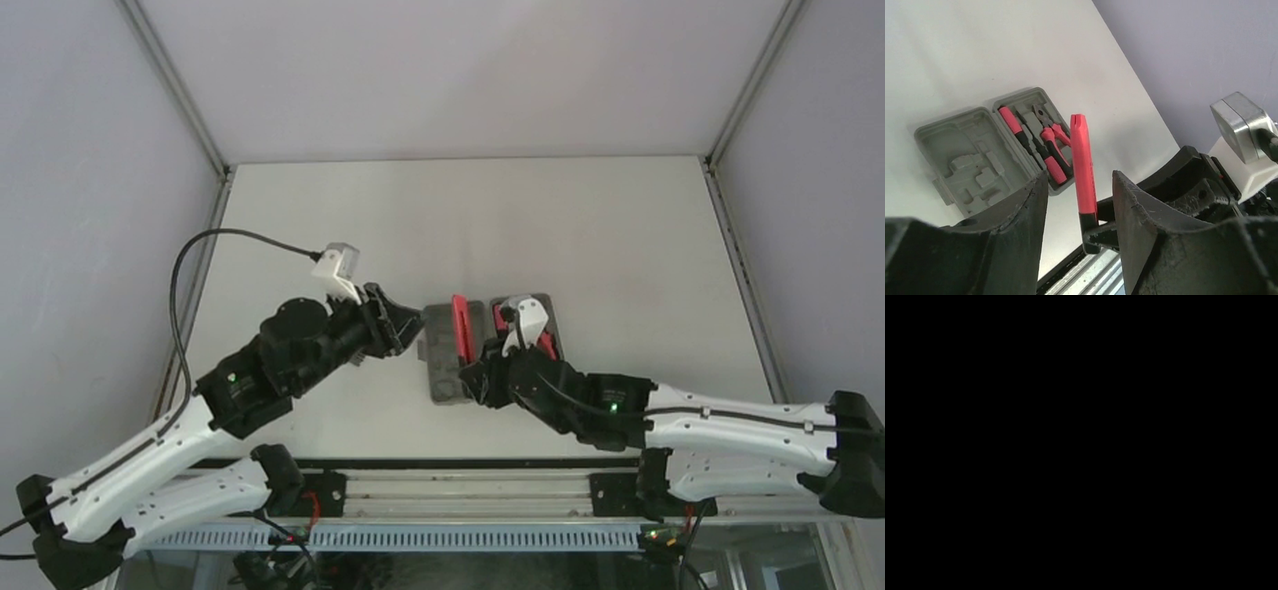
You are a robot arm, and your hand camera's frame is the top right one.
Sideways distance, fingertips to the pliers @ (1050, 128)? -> 6.2 centimeters left
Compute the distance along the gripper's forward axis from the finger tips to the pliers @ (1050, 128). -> 24.9 centimeters
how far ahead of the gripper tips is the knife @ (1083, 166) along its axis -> 2.7 centimeters
